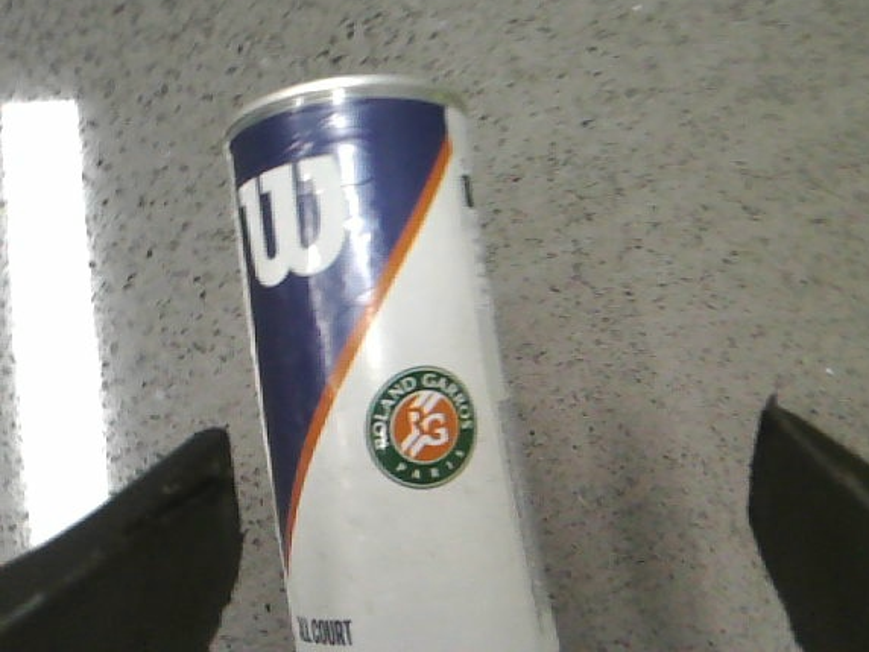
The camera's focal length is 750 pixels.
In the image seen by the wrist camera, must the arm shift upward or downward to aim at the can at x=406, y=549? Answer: Down.
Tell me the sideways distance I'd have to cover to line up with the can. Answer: Left by 2.2 centimetres.
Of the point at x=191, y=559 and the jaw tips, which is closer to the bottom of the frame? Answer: The point at x=191, y=559.
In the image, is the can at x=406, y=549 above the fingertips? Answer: No.
